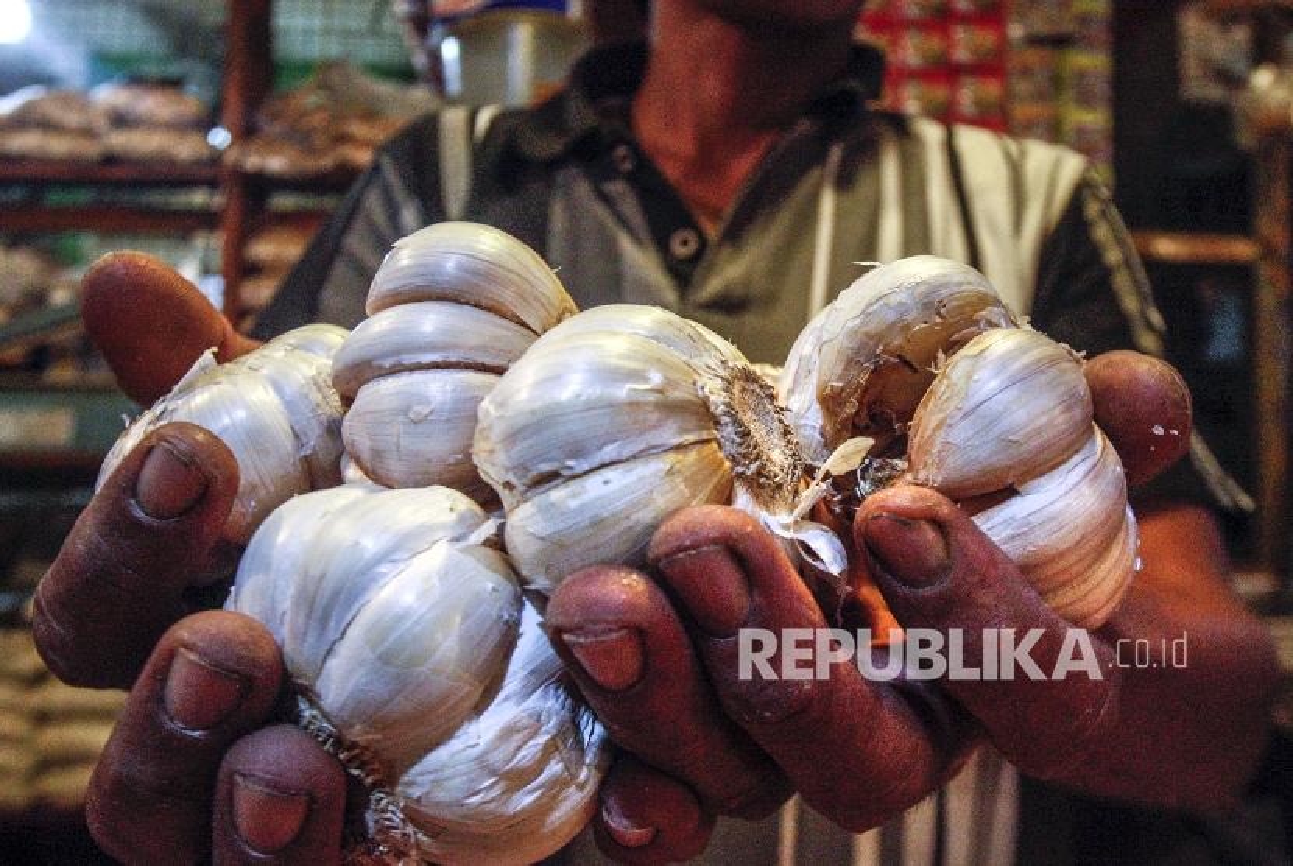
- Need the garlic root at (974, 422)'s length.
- I'd guess 2.4 inches.
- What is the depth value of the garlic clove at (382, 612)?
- Estimated at 9.1 inches.
